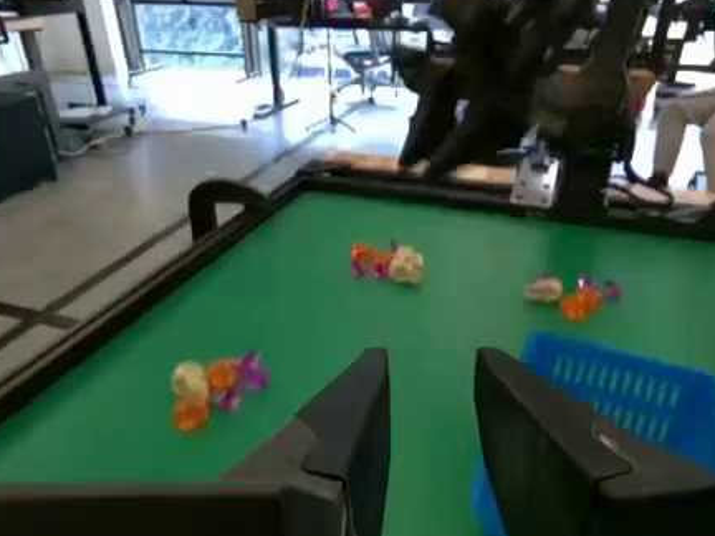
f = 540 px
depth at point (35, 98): 10.9 feet.
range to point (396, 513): 1.0 feet.
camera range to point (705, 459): 0.9 feet.
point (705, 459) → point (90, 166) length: 13.6 feet.
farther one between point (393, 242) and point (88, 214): Point (88, 214).
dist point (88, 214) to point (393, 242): 9.4 feet.
